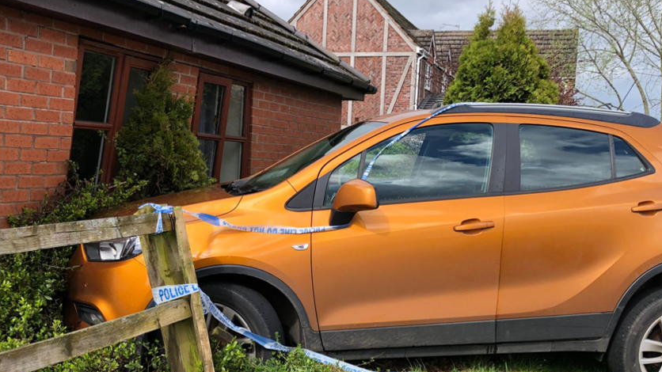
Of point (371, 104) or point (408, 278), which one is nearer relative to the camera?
point (408, 278)

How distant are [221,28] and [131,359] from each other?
329 cm

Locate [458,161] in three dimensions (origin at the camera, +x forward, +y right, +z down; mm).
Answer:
(3473, 832, -163)

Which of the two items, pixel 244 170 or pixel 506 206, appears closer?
pixel 506 206

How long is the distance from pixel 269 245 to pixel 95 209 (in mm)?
1661

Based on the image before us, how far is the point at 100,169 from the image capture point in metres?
4.83

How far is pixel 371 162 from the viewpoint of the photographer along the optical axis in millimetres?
3391

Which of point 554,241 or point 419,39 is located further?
point 419,39

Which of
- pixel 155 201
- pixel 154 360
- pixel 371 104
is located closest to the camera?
pixel 154 360

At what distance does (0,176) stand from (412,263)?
9.62 feet

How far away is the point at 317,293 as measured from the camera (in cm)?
318

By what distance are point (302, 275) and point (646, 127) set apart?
2520 mm

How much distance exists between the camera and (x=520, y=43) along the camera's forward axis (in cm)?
968

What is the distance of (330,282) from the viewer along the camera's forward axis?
318 centimetres

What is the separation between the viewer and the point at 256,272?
3.13 metres

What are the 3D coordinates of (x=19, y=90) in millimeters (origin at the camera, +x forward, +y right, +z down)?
(3979, -2227, -684)

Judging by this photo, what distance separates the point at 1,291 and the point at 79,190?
1.17 m

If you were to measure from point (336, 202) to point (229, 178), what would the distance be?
3587 millimetres

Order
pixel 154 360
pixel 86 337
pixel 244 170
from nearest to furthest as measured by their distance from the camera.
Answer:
pixel 86 337 < pixel 154 360 < pixel 244 170

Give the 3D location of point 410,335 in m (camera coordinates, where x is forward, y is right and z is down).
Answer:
(3.28, 0.49, 0.92)

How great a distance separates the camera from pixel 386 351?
3.34 metres

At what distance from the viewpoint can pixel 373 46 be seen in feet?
76.8

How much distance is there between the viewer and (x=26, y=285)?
11.3 ft
